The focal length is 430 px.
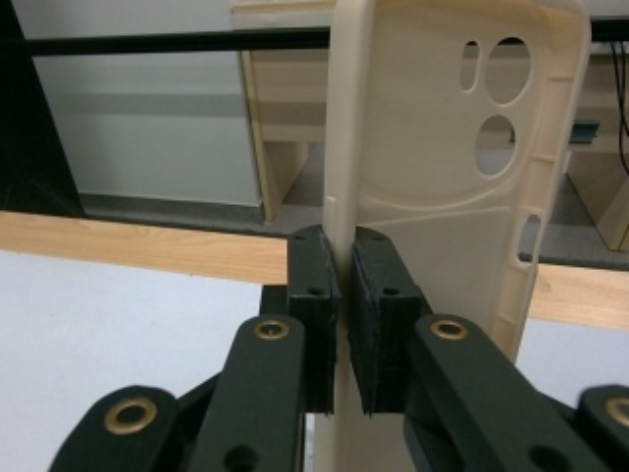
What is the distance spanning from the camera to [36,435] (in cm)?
25.4

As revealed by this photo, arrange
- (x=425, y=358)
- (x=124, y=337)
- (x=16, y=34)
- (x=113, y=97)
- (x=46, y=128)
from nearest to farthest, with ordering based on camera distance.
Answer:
(x=425, y=358) → (x=124, y=337) → (x=16, y=34) → (x=46, y=128) → (x=113, y=97)

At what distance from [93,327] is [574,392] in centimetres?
33.9

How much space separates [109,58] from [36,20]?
9.54 inches

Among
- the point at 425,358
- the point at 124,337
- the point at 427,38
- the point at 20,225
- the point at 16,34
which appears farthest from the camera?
the point at 16,34

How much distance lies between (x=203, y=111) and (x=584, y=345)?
1351 mm

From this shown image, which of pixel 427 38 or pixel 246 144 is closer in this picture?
pixel 427 38

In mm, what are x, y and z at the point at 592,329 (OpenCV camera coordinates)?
(193, 65, 302)

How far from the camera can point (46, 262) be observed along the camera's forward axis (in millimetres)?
408

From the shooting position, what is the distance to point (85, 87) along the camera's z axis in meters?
1.469

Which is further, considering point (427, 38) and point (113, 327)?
point (113, 327)

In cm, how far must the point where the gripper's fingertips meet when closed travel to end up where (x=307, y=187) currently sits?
172.6

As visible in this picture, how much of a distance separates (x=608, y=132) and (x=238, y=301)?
1235 mm

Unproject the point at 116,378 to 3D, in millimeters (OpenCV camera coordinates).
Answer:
(-136, 98, 288)

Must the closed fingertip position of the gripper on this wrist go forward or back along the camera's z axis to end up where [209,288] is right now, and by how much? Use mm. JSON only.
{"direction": "forward", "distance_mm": 250}

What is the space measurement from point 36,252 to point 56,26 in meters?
1.230

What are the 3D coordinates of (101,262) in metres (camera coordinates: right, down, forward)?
(-0.222, 0.028, 0.436)

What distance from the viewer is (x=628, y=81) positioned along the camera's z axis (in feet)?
3.592

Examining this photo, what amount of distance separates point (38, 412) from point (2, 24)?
4.366 feet

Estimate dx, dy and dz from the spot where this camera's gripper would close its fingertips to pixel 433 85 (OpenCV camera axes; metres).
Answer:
(0.029, -0.049, 0.009)

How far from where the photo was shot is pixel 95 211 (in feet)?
5.595

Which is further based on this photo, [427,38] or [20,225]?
[20,225]

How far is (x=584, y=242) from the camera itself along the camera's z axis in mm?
1421

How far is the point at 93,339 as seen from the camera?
1.052 feet

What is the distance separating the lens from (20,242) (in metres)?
0.477

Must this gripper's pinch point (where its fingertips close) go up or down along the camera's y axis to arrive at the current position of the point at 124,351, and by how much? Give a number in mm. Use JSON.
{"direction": "down", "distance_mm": 78}

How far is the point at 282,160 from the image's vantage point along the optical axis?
5.512ft
